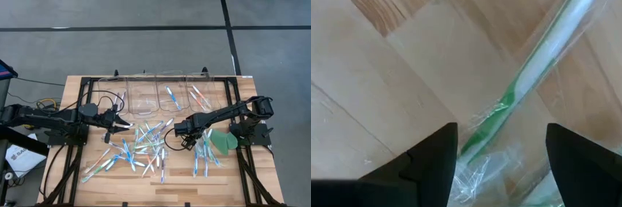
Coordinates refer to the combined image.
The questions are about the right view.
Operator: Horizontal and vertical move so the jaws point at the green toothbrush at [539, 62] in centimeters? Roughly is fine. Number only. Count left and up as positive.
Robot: (-2, +3)
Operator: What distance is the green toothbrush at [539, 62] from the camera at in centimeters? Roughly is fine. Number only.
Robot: 12
